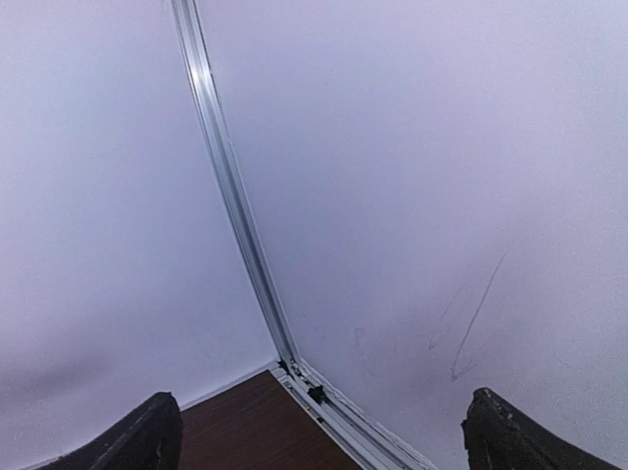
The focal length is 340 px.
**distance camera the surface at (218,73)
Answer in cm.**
43.9 centimetres.

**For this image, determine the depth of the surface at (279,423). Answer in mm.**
433 millimetres.

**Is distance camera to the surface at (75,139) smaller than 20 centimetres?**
Nope.

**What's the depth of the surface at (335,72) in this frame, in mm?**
237 millimetres.

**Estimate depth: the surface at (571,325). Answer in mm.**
142 millimetres.

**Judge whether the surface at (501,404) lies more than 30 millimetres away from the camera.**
Yep.

